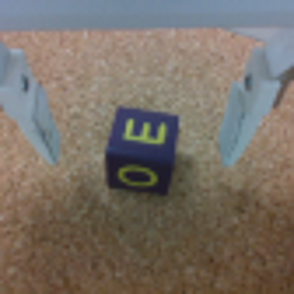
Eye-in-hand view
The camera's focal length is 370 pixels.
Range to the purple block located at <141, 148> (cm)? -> About 19.0 centimeters.
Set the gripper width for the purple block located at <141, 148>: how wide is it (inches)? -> roughly 1.3 inches
